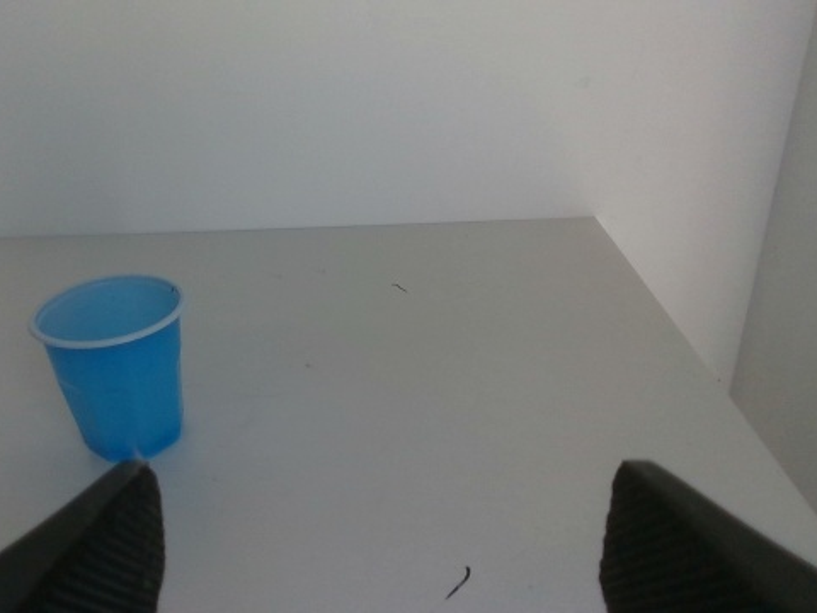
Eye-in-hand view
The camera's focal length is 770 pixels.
The cup located at (116, 368) sits 25.4 cm from the gripper's fingertips.
